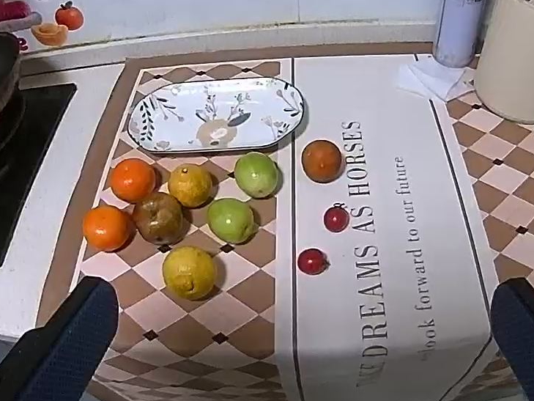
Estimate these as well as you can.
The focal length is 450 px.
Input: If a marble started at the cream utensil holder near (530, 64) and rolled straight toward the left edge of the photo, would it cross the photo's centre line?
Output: yes
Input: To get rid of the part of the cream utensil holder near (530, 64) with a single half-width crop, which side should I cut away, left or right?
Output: right
